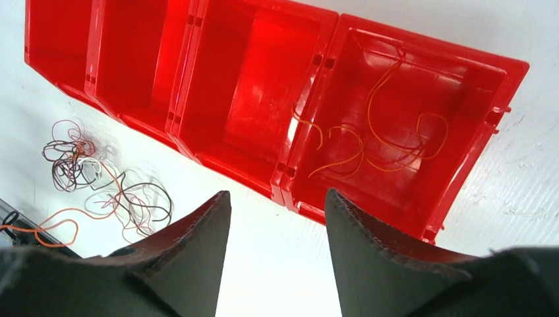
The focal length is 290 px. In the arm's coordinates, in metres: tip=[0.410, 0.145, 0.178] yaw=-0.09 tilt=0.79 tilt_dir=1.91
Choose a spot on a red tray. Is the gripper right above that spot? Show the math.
Red tray: at (455, 82)
Going straight down, the gripper lands at: (338, 153)
Offset right in the image ~ 0.098 m
Offset up in the image ~ 0.067 m
Image right, in the arm's axes = (cos(yaw), sin(yaw)) = (cos(-0.09), sin(-0.09)) = (0.996, -0.090)
Image up, in the arm's axes = (-sin(yaw), cos(yaw)) = (0.090, 0.996)
Move = offset right * image right + offset up * image up = 0.098 * (0.996, -0.090) + 0.067 * (0.090, 0.996) = (0.104, 0.058) m
New position = tip + move = (0.410, 0.145) + (0.104, 0.058) = (0.514, 0.203) m
Length of the move = sqrt(0.104**2 + 0.058**2) = 0.119 m
Lined up (within 0.02 m)? 0.119 >= 0.02, so no
